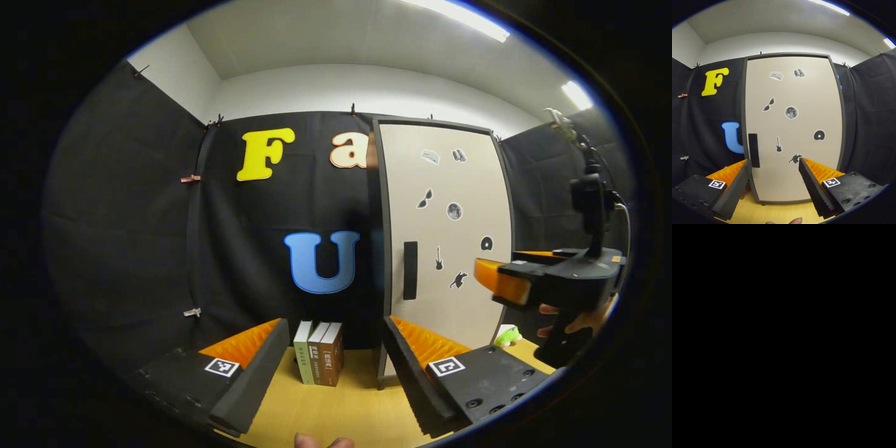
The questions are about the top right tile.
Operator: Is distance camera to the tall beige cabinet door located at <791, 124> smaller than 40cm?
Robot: yep
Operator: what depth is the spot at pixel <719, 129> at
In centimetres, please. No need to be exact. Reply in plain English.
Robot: The distance from the camera to the spot at pixel <719, 129> is 72cm.
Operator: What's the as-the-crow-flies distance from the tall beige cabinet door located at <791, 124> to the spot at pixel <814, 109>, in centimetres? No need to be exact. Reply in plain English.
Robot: A string stretched from the tall beige cabinet door located at <791, 124> to the spot at pixel <814, 109> would measure 10cm.
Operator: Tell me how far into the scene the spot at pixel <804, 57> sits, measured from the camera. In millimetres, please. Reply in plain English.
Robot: In camera coordinates, the spot at pixel <804, 57> has a depth of 361mm.
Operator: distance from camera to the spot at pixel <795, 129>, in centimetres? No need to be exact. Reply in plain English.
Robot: The spot at pixel <795, 129> is at a depth of 33cm.
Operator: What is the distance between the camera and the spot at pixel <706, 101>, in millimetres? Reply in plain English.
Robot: From the lens, the spot at pixel <706, 101> is about 714mm away.
